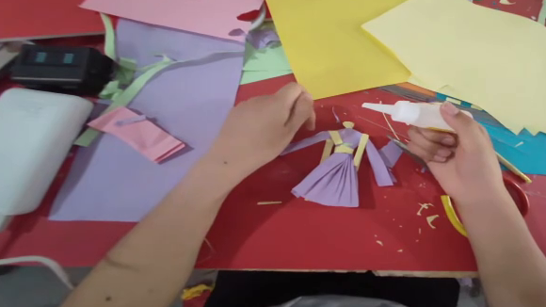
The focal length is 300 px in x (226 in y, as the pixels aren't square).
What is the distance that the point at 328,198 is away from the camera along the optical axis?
29.9 centimetres

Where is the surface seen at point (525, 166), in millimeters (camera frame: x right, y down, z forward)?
(312, 28, 306)

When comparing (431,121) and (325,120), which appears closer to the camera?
(431,121)

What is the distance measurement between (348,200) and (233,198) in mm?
121

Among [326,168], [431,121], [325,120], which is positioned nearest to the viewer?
[431,121]

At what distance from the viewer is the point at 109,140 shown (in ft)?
1.217

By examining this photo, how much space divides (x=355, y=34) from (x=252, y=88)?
0.523ft

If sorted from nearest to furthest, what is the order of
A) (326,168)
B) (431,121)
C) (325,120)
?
(431,121), (326,168), (325,120)

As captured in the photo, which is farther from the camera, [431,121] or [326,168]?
[326,168]

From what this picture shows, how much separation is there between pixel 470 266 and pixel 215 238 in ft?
0.883

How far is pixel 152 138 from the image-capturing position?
363 millimetres

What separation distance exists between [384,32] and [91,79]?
1.092ft

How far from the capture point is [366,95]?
0.341 metres

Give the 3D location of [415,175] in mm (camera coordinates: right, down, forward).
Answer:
(163, 37, 319)

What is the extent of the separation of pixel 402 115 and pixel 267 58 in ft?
0.682

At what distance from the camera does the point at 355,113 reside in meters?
0.340

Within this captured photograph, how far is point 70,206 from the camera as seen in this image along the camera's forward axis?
360mm

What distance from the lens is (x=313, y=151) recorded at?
342 millimetres

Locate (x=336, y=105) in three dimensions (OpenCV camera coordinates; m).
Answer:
(0.075, -0.076, 0.344)

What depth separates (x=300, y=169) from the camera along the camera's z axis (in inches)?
13.43

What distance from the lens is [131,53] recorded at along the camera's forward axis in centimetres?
37.9

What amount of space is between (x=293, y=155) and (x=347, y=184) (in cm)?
7.8

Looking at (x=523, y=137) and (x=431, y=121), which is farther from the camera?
(x=523, y=137)
